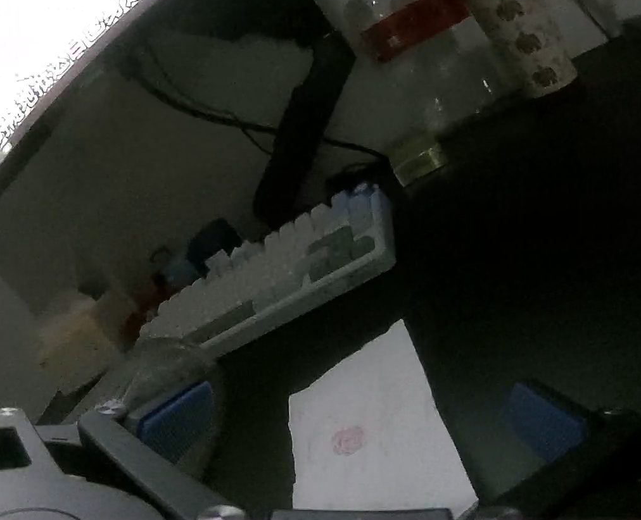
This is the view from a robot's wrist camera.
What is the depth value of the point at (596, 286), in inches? Around 7.6 in.
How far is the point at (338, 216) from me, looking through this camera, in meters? It's 0.413 m away.
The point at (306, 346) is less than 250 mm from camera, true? no
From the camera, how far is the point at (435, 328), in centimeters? 24.9 cm from the camera.
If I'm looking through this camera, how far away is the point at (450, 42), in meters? About 0.518 m.
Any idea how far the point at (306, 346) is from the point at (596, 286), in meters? Straight line: 0.191 m.
